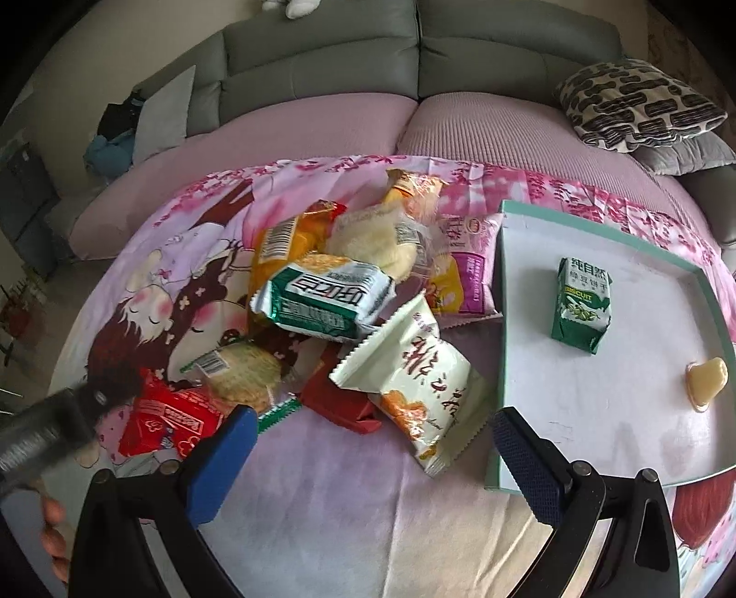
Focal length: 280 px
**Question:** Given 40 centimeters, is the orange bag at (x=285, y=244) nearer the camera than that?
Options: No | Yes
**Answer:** Yes

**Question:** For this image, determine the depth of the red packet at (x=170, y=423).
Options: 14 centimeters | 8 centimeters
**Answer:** 14 centimeters

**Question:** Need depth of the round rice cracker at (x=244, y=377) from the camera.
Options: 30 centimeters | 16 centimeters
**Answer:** 16 centimeters

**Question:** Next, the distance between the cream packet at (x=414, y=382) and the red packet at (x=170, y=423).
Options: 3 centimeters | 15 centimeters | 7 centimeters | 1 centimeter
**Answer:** 15 centimeters

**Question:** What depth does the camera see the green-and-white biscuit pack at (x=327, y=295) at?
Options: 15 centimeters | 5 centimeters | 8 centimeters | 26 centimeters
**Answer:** 15 centimeters

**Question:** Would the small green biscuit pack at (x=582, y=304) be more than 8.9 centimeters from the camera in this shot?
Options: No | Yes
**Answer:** Yes

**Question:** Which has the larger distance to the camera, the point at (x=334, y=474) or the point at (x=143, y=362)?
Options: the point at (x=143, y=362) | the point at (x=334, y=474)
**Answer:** the point at (x=143, y=362)

